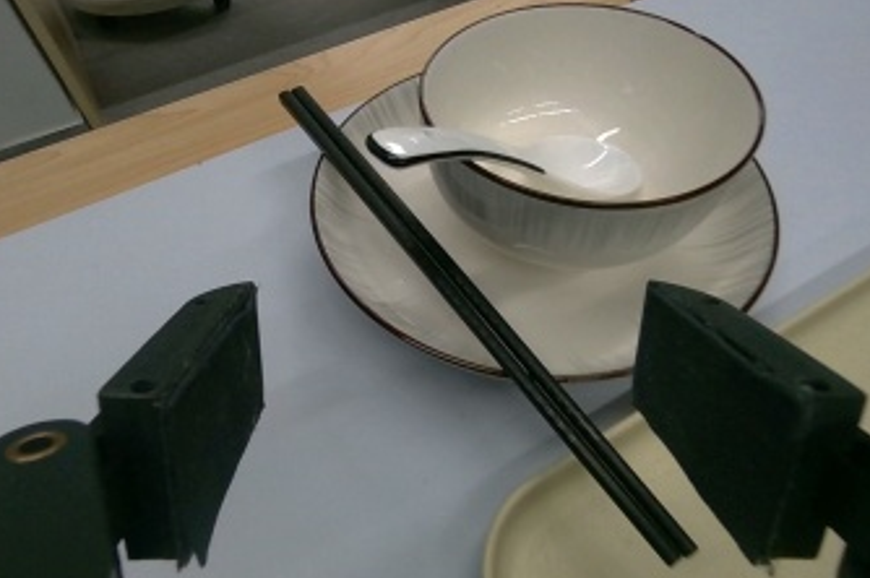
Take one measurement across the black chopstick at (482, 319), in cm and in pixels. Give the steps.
True size ≈ 21.2 cm
Edge pixels: (290, 91), (683, 557)
Apparent size = √((683 - 290)² + (557 - 91)²) = 610 px
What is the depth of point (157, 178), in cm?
32.0
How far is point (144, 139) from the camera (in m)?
0.342
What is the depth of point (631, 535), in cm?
17.2
